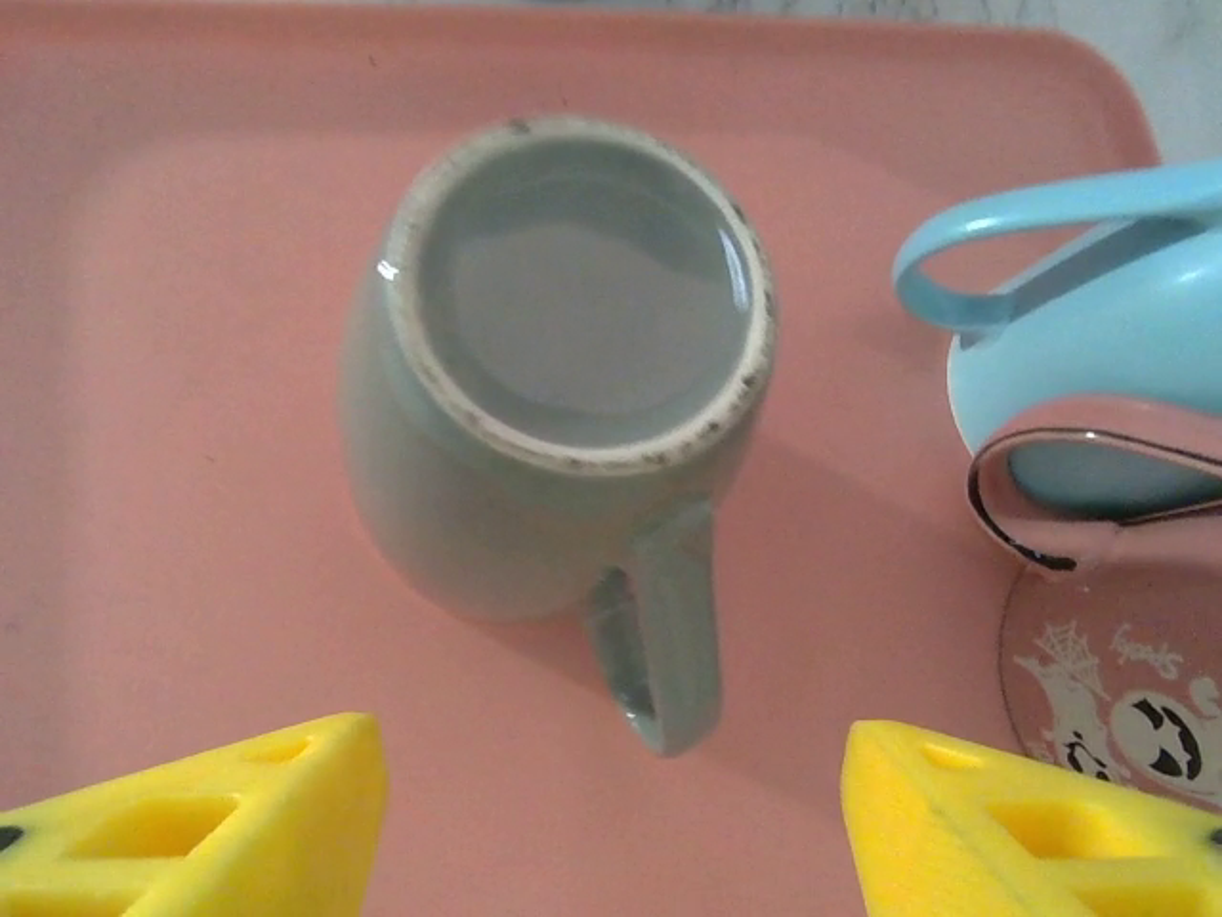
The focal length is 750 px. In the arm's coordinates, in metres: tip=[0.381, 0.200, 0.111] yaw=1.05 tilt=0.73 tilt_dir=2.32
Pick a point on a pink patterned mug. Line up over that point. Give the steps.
Pink patterned mug: pixel (1117, 650)
Going straight down, the gripper lands at: (517, 713)
Offset right in the picture ≈ 0.134 m
Offset up in the picture ≈ 0.014 m
Picture right, in the arm's axes = (cos(yaw), sin(yaw)) = (cos(1.05), sin(1.05)) = (0.498, 0.867)
Picture up, in the arm's axes = (-sin(yaw), cos(yaw)) = (-0.867, 0.498)
Move = offset right · picture right + offset up · picture up = 0.134 · (0.498, 0.867) + 0.014 · (-0.867, 0.498) = (0.055, 0.123) m
Goal = tip + move = (0.381, 0.200) + (0.055, 0.123) = (0.436, 0.323) m
Length of the move = √(0.055² + 0.123²) = 0.135 m
Already lined up (within 0.02 m)? 0.135 ≥ 0.02, so no
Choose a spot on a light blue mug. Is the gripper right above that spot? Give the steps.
Light blue mug: pixel (1089, 325)
Going straight down, the gripper lands at: (517, 713)
Offset right in the picture ≈ 0.129 m
Offset up in the picture ≈ 0.091 m
Picture right, in the arm's axes = (cos(yaw), sin(yaw)) = (cos(1.05), sin(1.05)) = (0.498, 0.867)
Picture up, in the arm's axes = (-sin(yaw), cos(yaw)) = (-0.867, 0.498)
Move = offset right · picture right + offset up · picture up = 0.129 · (0.498, 0.867) + 0.091 · (-0.867, 0.498) = (-0.015, 0.157) m
Goal = tip + move = (0.381, 0.200) + (-0.015, 0.157) = (0.366, 0.357) m
Length of the move = √((-0.015)² + 0.157²) = 0.158 m
Lined up (within 0.02 m)? 0.158 ≥ 0.02, so no
